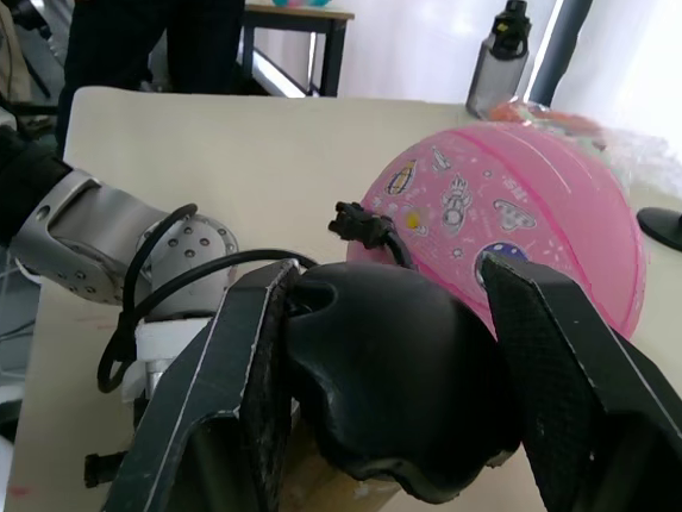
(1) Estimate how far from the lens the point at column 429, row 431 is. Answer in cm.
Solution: about 6.7 centimetres
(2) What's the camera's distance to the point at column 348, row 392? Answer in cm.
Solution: about 6.8 centimetres
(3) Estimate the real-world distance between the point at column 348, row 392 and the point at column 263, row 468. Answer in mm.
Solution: about 15 millimetres
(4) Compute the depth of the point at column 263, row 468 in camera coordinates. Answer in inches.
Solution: about 2.5 inches
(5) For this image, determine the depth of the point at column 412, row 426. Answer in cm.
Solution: about 6.7 centimetres
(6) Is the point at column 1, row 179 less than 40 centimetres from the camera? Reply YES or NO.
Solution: YES
